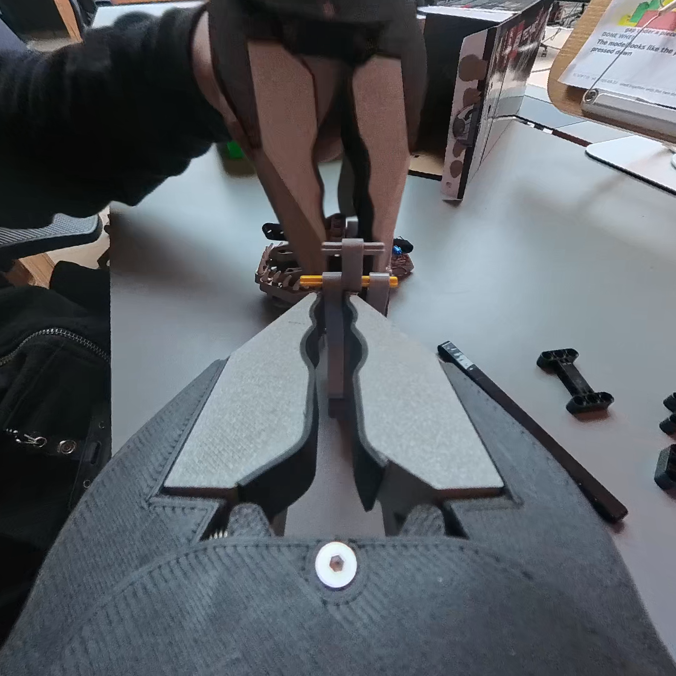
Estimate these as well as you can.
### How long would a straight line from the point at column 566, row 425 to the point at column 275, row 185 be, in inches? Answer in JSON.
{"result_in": 7.7}

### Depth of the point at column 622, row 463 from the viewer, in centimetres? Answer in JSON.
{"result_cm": 17.8}

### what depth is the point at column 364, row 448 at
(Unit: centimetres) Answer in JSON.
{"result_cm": 7.3}

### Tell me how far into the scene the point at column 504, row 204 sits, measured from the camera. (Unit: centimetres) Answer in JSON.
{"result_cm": 35.6}

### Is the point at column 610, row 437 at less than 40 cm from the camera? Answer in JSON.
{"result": true}

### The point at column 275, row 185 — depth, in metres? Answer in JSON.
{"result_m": 0.139}

